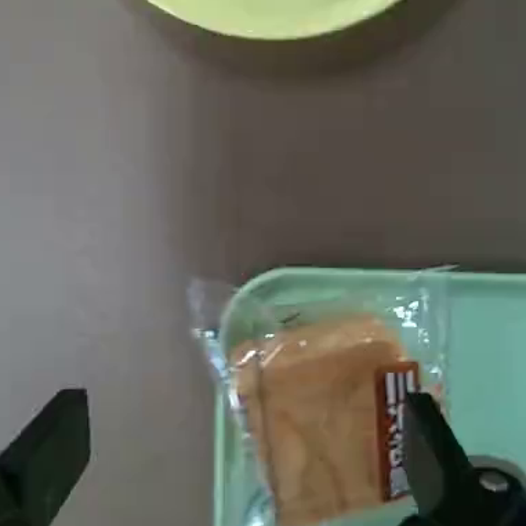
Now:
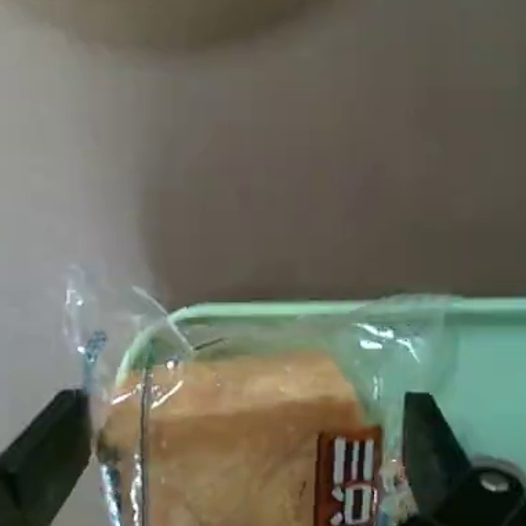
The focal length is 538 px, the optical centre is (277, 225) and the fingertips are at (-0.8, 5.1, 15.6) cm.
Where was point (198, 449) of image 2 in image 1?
[295, 387]
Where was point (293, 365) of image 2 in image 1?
[350, 325]
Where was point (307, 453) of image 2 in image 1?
[367, 383]
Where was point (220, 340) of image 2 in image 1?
[298, 314]
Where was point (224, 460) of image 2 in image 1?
[313, 393]
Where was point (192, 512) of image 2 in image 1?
[296, 431]
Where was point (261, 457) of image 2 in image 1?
[337, 388]
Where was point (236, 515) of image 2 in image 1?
[325, 429]
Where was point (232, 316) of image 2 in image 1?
[305, 283]
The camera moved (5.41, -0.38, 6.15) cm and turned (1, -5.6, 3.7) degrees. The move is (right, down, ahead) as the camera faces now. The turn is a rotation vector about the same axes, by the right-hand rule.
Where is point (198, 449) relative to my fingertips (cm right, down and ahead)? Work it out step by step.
Match in image 1: (295, 387)
Lens distortion: small
Corrected for the turn = (295, 387) rotated by (-1, 5.6, -3.7) degrees = (359, 396)
Disparity in x = 359 - 198 = 161 px
Pixels from centre = 359 - 277 = 82 px
Depth = (focal length * move right - pixels from centre * move ahead) / disparity = (538 * 5.41 - 82 * 6.15) / 161 = (2910.58 - 504.3) / 161 = 2406.28 / 161 = 14.9 cm
Right of the camera = (x - centre x) * depth / focal length = (198 - 277) * 14.9 / 538 = -2.2 cm
Down from the camera = (y - centre y) * depth / focal length = (449 - 225) * 14.9 / 538 = 6.2 cm
From the fingertips = (right, down, depth) - fingertips = (-2.2, 6.2, 14.9) - (-0.8, 5.1, 15.6) = (-1.4, 1.1, -0.7) cm
Between the fingers? maybe
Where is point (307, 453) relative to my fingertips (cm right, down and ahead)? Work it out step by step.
Match in image 1: (367, 383)
Lens distortion: small
Corrected for the turn = (367, 383) rotated by (-1, 5.6, -3.7) degrees = (433, 389)
Disparity in x = 433 - 307 = 126 px
Pixels from centre = 433 - 277 = 156 px
Depth = (focal length * move right - pixels from centre * move ahead) / disparity = (538 * 5.41 - 156 * 6.15) / 126 = (2910.58 - 959.4) / 126 = 1951.18 / 126 = 15.5 cm
Right of the camera = (x - centre x) * depth / focal length = (307 - 277) * 15.5 / 538 = 0.9 cm
Down from the camera = (y - centre y) * depth / focal length = (453 - 225) * 15.5 / 538 = 6.6 cm
From the fingertips = (right, down, depth) - fingertips = (0.9, 6.6, 15.5) - (-0.8, 5.1, 15.6) = (1.7, 1.5, -0.1) cm
Between the fingers? maybe
